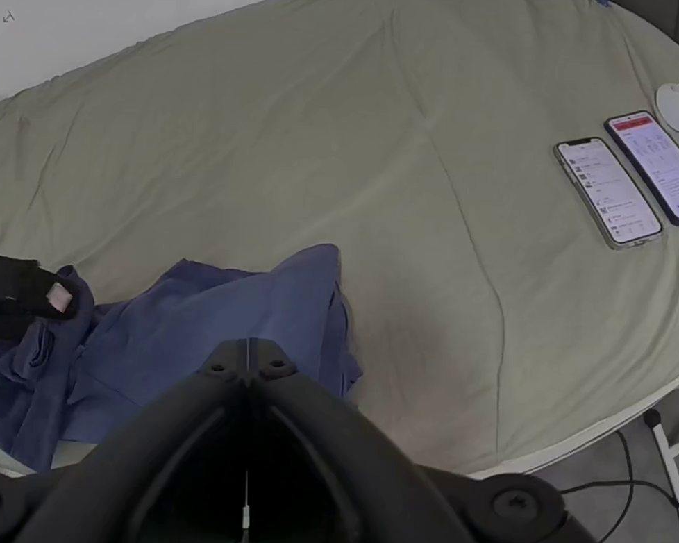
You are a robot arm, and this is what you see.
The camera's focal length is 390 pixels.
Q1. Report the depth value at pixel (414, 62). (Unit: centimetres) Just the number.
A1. 52.9

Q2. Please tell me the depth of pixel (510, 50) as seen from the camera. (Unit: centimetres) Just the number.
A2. 50.6

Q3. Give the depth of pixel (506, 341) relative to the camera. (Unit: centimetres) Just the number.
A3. 29.6

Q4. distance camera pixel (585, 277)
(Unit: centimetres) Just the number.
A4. 31.2

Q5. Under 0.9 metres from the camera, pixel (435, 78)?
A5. Yep

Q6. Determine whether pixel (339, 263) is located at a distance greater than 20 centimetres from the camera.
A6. Yep

